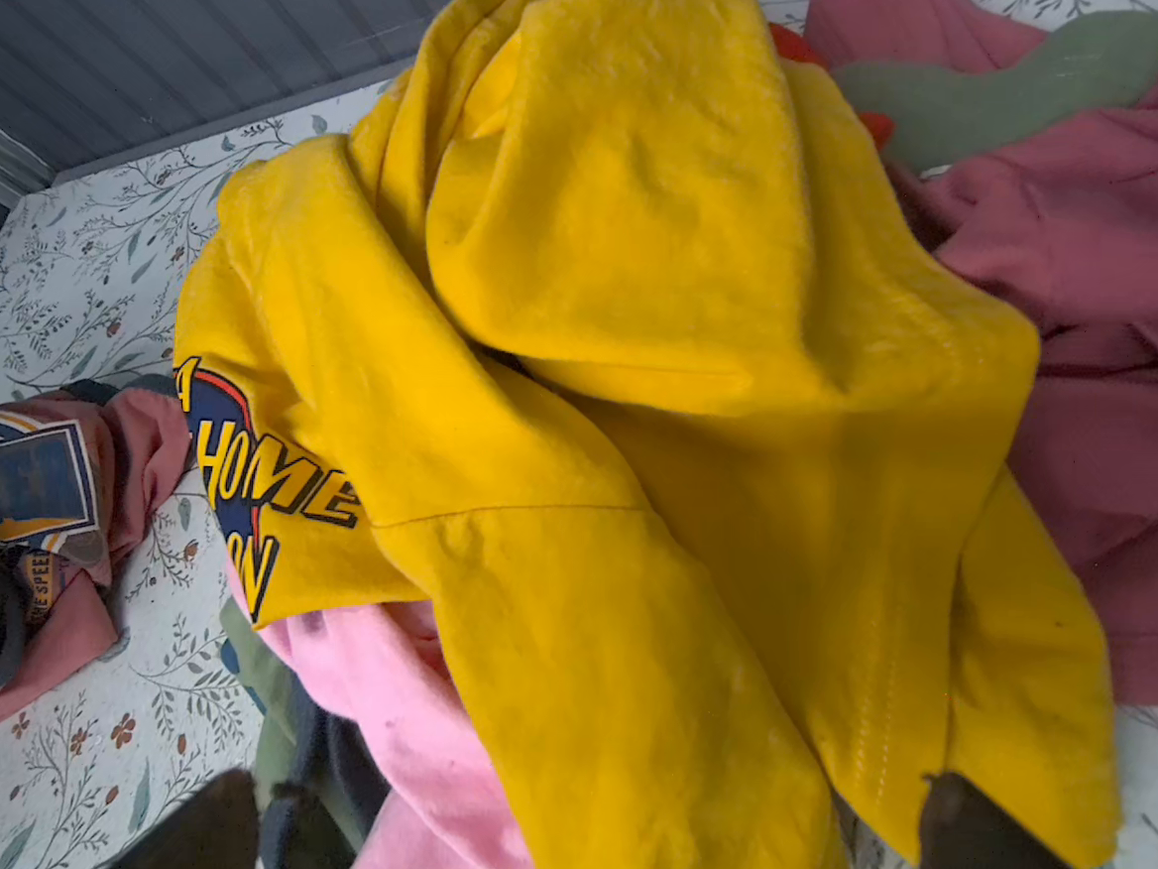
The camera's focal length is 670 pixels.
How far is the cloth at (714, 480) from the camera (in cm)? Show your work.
Real size ≈ 16.4 cm
Edge pixels: (458, 688), (961, 282)
Size in the image = √((961 − 458)² + (688 − 282)²) = 646 px
Depth = focal length × real size / size in the image = 670 × 16.4 / 646 = 17.0 cm
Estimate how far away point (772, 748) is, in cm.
17.1
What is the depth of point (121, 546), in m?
0.41
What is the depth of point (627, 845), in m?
0.16
